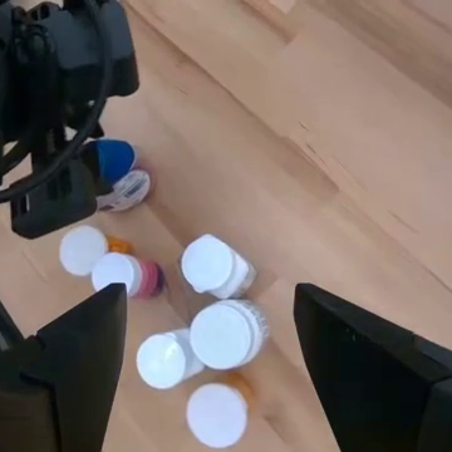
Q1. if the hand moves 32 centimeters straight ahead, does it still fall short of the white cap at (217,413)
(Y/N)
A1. N

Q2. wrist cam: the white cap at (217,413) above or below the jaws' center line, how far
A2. 17.6 centimeters down

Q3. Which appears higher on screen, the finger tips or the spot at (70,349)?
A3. the finger tips

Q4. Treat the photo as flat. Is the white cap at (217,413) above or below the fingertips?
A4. below

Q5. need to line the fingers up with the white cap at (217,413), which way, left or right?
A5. right

